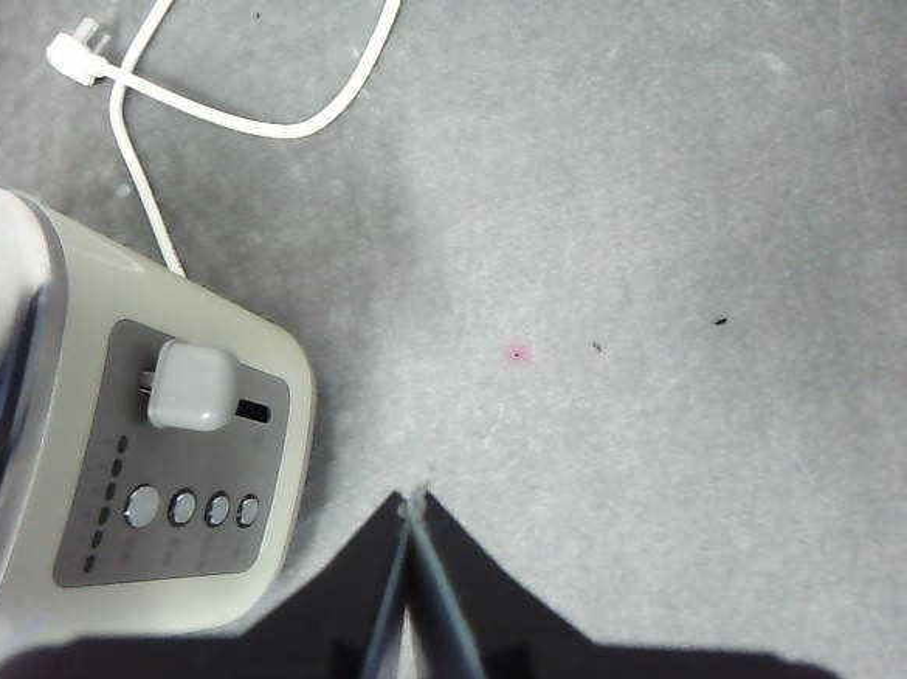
Estimate the left/right move needed to align the gripper with the button at (143, 499). Use a full sentence. The horizontal offset in the image from the tool tip to the button at (143, 499) is 3.7 in left.
How far to the side of the end effector does the toaster lie? Use a full sentence. Lining my fingers up with the toaster takes a sideways move of 3.8 in left.
